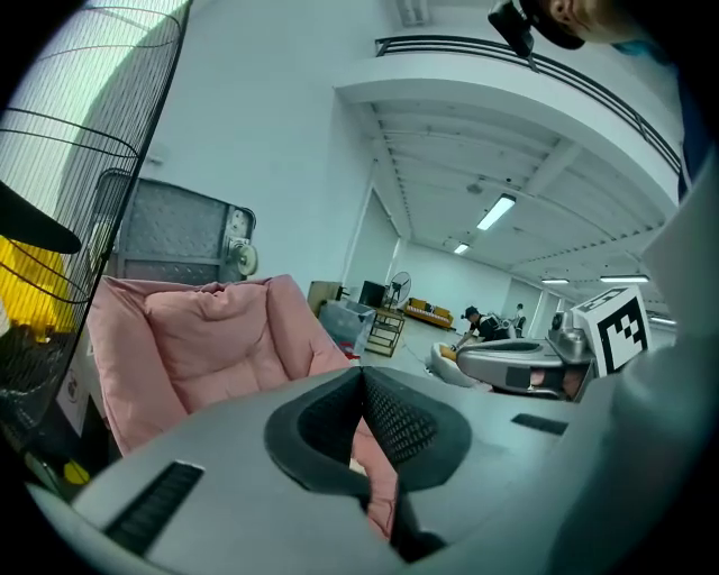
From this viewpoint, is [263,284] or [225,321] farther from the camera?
[263,284]

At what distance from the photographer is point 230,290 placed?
43.3 centimetres

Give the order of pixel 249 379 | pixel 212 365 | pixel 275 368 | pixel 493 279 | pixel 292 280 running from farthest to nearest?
pixel 493 279 > pixel 292 280 > pixel 275 368 > pixel 249 379 > pixel 212 365

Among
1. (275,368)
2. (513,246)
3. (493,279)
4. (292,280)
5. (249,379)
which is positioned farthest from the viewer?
(493,279)

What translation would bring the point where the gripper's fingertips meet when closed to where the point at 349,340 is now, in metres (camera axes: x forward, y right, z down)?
(1.670, -0.107, 0.537)

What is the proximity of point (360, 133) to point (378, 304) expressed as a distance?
2.511 m

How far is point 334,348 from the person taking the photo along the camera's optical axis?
0.632m

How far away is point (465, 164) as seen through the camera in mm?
1703

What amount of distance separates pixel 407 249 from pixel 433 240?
90.5 centimetres

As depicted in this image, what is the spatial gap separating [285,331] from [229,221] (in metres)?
0.554

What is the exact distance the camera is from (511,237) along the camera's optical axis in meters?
2.959

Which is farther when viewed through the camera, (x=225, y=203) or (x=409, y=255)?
(x=409, y=255)

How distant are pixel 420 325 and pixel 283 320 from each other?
199.39 inches

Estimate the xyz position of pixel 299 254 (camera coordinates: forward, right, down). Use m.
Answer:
(1.381, -0.506, -0.272)

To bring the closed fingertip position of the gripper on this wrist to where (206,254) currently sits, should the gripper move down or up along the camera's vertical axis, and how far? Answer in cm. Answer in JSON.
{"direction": "up", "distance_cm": 18.7}

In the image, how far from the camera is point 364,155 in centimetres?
177.3

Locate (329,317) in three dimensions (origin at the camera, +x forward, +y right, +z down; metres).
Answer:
(1.880, -0.332, 0.351)

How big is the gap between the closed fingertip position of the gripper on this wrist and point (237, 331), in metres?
0.479

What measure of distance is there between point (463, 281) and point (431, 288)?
1012 millimetres

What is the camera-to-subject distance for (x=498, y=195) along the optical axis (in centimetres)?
198.1

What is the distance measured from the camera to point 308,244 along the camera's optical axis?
1447 millimetres

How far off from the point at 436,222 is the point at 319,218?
11.994ft

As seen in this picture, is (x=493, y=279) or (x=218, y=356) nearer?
(x=218, y=356)

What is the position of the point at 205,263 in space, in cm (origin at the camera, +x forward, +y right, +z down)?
(56.5, -64.6, -9.7)

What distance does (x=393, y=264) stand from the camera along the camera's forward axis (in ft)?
17.109

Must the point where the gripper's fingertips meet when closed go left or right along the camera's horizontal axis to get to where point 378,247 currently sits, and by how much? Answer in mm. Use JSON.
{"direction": "right", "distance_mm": 411}

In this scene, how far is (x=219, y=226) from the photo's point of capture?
0.589 m
